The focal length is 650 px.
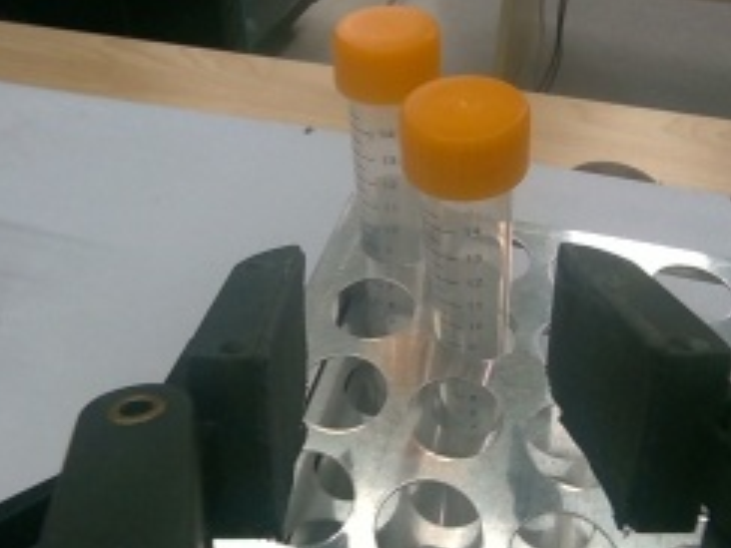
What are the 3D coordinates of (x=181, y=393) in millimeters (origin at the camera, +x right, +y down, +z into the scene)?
(-21, 14, 75)

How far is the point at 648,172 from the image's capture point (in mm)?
333

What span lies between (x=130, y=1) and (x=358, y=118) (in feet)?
4.712

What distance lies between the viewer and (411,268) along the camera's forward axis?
15.6cm

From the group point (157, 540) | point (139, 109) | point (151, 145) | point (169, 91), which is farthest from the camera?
point (169, 91)

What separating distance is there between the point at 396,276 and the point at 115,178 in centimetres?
20.4

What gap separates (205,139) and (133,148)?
0.116 feet

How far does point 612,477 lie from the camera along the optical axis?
0.081 metres

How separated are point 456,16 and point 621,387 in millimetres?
2133

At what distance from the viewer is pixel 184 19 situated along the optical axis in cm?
143.1

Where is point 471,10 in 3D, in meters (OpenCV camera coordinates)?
(0.333, -0.820, 2.058)

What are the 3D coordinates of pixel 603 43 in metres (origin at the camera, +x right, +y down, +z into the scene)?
(0.685, -0.662, 1.881)

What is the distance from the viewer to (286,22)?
70.37 inches

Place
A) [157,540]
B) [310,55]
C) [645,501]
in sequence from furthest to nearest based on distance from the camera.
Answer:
[310,55], [645,501], [157,540]

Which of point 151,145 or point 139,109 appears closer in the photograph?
point 151,145

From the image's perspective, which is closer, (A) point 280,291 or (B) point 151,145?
(A) point 280,291

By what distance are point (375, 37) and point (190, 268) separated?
0.165 m

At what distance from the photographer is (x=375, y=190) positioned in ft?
0.478

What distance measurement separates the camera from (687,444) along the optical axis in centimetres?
7.3

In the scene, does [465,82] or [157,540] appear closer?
[157,540]

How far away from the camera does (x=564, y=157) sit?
0.344 meters

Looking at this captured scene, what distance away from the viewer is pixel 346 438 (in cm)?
12.3
